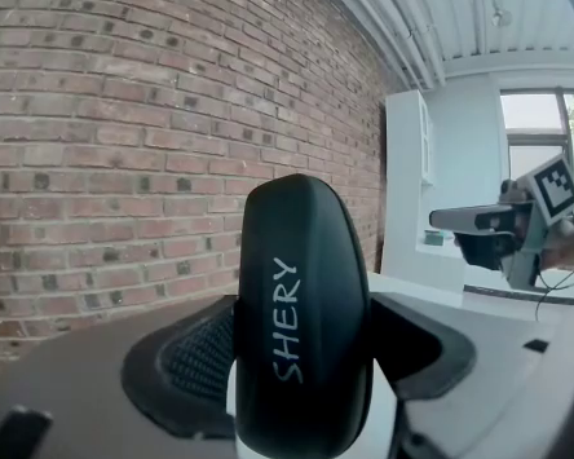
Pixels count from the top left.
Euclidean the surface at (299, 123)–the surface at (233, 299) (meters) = 0.788
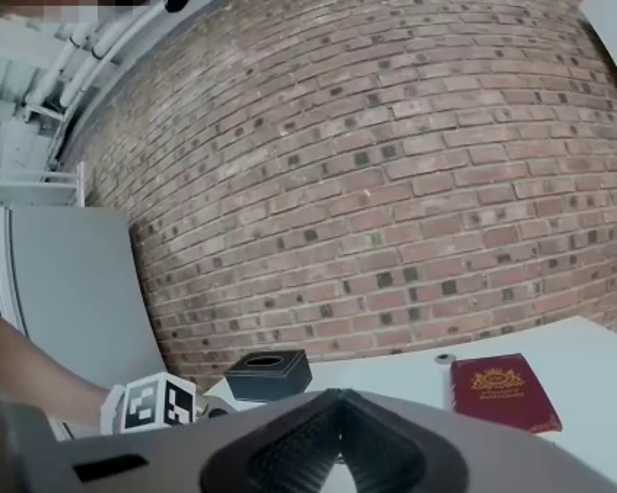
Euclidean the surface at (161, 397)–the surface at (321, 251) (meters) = 0.531
